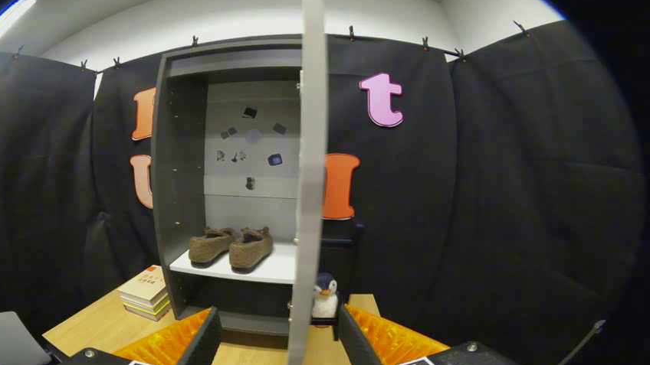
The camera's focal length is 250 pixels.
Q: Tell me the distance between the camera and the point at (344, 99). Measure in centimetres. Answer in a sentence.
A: The camera's distance to the point at (344, 99) comes out to 93.7 cm.
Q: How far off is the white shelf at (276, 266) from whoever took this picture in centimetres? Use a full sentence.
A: Along the camera's viewing axis, the white shelf at (276, 266) is 58.2 cm out.
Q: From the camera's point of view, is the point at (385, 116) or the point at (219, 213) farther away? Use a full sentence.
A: Of the pair the point at (219, 213) and the point at (385, 116), the one farther out is the point at (385, 116).
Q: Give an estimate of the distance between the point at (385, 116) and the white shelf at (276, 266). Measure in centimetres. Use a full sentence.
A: The distance from the point at (385, 116) to the white shelf at (276, 266) is 75.5 cm.
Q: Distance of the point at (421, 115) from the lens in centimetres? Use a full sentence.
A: Looking through the camera, the point at (421, 115) is about 96.1 cm away.
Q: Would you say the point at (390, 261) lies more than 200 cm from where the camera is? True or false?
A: false
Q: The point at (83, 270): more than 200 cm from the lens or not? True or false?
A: false
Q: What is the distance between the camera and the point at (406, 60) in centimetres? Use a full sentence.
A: Looking through the camera, the point at (406, 60) is about 94.8 cm away.
